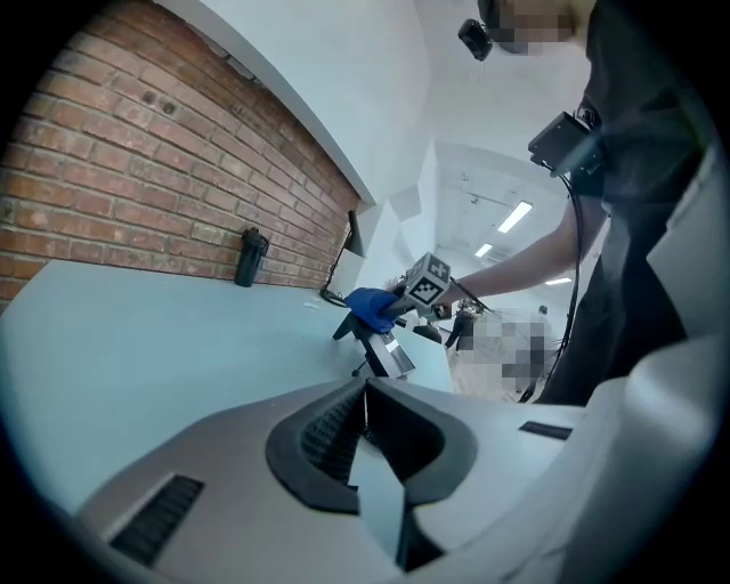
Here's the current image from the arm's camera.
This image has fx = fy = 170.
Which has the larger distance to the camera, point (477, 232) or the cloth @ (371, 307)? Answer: point (477, 232)
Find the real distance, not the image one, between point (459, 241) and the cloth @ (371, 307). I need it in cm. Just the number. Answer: 593.6
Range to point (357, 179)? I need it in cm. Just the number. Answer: 84.6
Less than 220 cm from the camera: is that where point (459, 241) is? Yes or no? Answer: no
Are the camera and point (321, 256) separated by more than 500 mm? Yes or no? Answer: yes
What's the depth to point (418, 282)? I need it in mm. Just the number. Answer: 323
